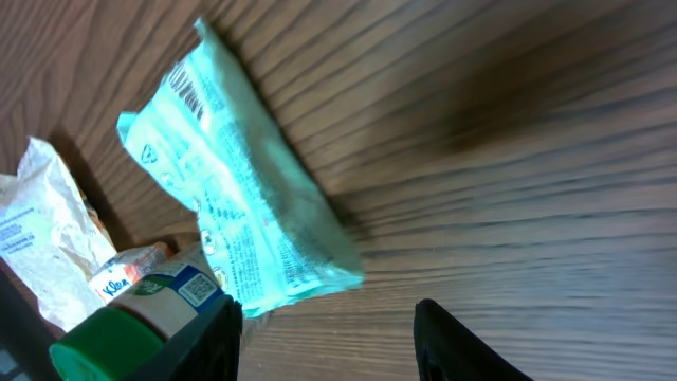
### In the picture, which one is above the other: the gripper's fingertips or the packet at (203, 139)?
The packet at (203, 139).

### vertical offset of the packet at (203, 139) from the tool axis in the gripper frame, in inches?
Up by 1.2 inches.

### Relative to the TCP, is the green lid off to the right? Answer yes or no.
No.

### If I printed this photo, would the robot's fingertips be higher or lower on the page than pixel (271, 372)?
Higher.

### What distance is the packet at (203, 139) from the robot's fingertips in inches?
3.5 inches.

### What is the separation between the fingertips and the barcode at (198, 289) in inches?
3.9 inches.

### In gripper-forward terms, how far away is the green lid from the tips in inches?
0.9 inches.

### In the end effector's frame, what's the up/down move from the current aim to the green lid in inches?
Down by 1.7 inches.

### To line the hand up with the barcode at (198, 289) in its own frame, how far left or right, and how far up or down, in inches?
Left by 2.7 inches and down by 1.7 inches.

